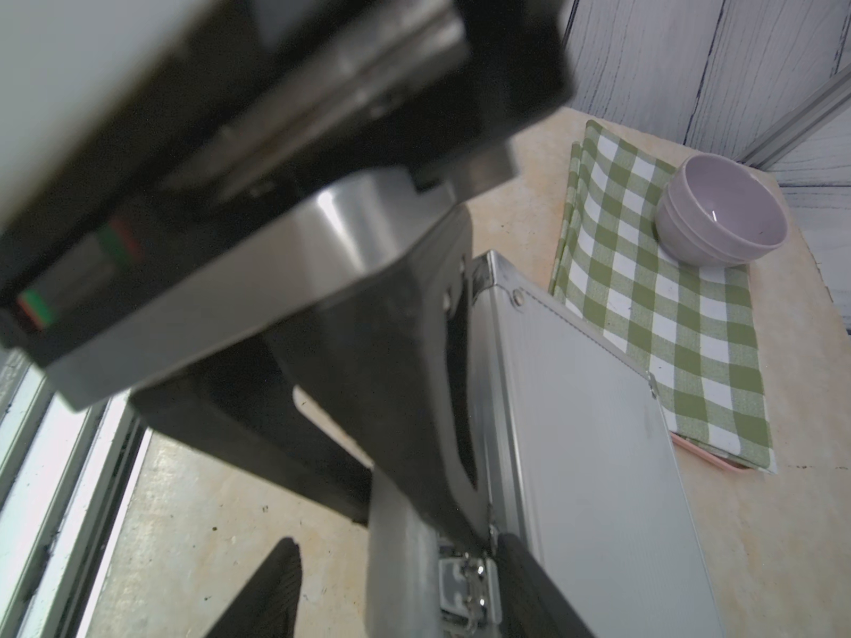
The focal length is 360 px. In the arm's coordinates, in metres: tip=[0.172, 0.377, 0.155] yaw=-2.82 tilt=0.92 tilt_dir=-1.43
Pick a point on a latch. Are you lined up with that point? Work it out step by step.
Latch: pixel (464, 585)
Going straight down, the gripper lands at: (401, 543)
Gap right in the picture ≈ 0.014 m
Gap up in the picture ≈ -0.008 m
Picture right, in the arm's axes = (cos(yaw), sin(yaw)) = (cos(-2.82), sin(-2.82)) = (-0.949, -0.316)
Picture up, in the arm's axes = (-sin(yaw), cos(yaw)) = (0.316, -0.949)
Move = gap right * picture right + gap up * picture up = 0.014 * (-0.949, -0.316) + (-0.008) * (0.316, -0.949) = (-0.016, 0.003) m
New position = tip + move = (0.172, 0.377) + (-0.016, 0.003) = (0.156, 0.380) m
Distance to move = sqrt((-0.016)^2 + 0.003^2) = 0.016 m
Lined up (within 0.02 m)? 0.016 < 0.02, so yes
